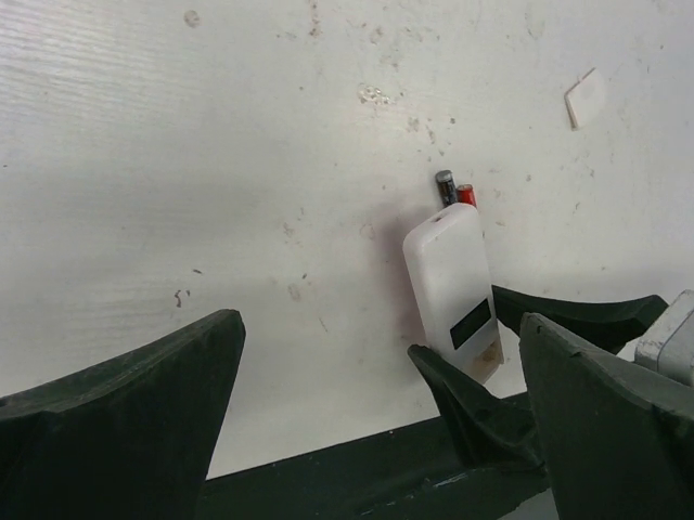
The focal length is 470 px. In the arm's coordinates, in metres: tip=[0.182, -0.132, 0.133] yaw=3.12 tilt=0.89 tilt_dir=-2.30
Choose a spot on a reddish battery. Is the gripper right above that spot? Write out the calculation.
Reddish battery: pixel (464, 190)
Where the gripper would land: (238, 249)
Error right in the picture: about 0.154 m
Error up in the picture: about 0.022 m
Picture right, in the arm's axes = (cos(yaw), sin(yaw)) = (cos(3.12), sin(3.12)) = (-1.000, 0.022)
Picture up, in the arm's axes = (-sin(yaw), cos(yaw)) = (-0.022, -1.000)
Move = error right * picture right + error up * picture up = 0.154 * (-1.000, 0.022) + 0.022 * (-0.022, -1.000) = (-0.154, -0.019) m
New position = tip + move = (0.182, -0.132) + (-0.154, -0.019) = (0.028, -0.151) m
Distance to move = sqrt((-0.154)^2 + (-0.019)^2) = 0.155 m
Lined up (within 0.02 m)? 0.155 >= 0.02, so no
